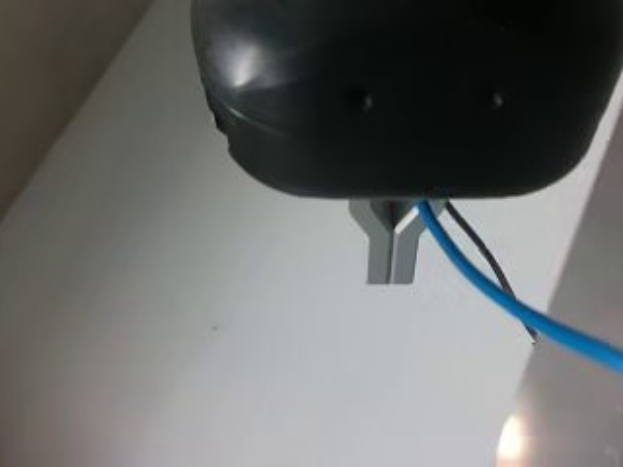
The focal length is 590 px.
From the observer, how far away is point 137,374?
1.40 meters

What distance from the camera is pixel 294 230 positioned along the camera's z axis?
1.40 meters

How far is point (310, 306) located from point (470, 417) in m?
0.42

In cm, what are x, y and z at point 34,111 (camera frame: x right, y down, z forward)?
(-93.2, -40.9, 207.0)

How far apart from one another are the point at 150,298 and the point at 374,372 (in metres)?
0.67

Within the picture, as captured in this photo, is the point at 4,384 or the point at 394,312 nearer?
the point at 394,312

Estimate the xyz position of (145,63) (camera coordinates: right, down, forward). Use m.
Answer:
(-0.595, -0.610, 2.186)

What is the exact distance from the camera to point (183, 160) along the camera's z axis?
176.0cm

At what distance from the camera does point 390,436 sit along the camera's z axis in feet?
3.36

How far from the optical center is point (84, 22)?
7.050 feet

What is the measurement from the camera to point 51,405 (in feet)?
4.86

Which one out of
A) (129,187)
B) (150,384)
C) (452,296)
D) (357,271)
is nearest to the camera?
(452,296)

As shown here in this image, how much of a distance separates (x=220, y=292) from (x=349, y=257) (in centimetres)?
33.6

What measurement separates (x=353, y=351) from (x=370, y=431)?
16.2 cm

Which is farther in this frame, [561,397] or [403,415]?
[403,415]

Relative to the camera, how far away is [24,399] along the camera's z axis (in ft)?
5.06

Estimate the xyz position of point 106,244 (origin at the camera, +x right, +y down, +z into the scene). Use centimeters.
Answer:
(-58.5, 3.1, 172.8)

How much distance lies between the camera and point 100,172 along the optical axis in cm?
194.3

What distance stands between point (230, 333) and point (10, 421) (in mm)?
658

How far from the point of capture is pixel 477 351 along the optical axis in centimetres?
102.3

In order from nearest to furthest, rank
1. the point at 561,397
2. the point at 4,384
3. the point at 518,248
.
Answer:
the point at 561,397 → the point at 518,248 → the point at 4,384

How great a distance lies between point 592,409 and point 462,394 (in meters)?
0.76

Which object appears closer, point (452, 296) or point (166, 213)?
point (452, 296)
